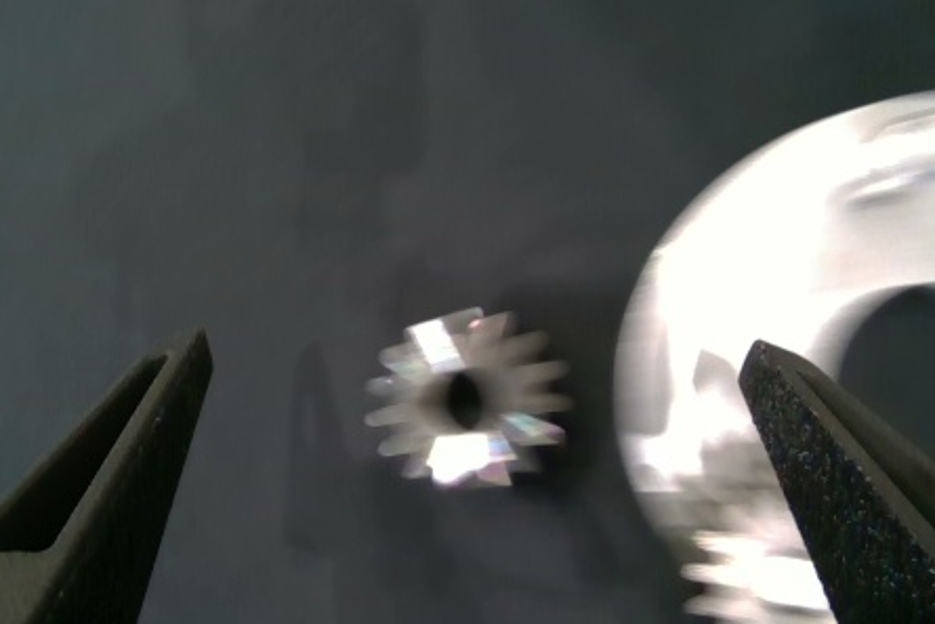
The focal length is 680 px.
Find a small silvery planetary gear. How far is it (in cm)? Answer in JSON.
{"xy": [484, 438], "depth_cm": 16.2}
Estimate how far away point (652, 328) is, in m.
0.172
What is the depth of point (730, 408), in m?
0.172
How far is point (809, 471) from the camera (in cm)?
10.4
